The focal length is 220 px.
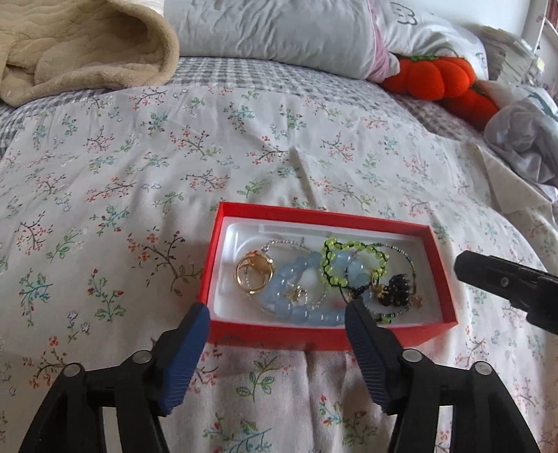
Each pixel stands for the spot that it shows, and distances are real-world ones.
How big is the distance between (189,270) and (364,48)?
0.666 metres

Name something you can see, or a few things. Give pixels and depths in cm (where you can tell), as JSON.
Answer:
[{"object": "green bead bracelet", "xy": [335, 258]}, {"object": "floral bedspread", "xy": [279, 157], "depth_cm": 35.1}, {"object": "red box", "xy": [443, 279], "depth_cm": 17.1}, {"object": "gold ring", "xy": [253, 274]}, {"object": "blue bead bracelet", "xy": [296, 275]}]

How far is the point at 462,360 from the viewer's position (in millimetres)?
179

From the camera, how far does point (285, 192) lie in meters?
0.286

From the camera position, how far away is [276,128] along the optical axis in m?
0.367

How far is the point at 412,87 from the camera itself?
0.615 m

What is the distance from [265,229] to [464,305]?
0.749 feet

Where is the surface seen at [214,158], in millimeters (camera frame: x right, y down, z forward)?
(-89, -104, 333)

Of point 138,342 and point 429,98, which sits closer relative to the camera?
point 138,342

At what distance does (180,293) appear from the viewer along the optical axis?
191 mm

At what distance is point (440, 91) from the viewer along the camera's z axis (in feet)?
1.884

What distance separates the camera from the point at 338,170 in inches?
13.44

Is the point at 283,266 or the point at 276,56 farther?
the point at 276,56

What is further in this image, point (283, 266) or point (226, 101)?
point (226, 101)

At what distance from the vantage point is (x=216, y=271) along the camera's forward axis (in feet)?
0.554

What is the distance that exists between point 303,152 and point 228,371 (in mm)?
307

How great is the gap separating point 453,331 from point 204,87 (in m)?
0.469

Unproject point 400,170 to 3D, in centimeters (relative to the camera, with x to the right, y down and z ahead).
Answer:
(20.7, -11.0, 39.5)
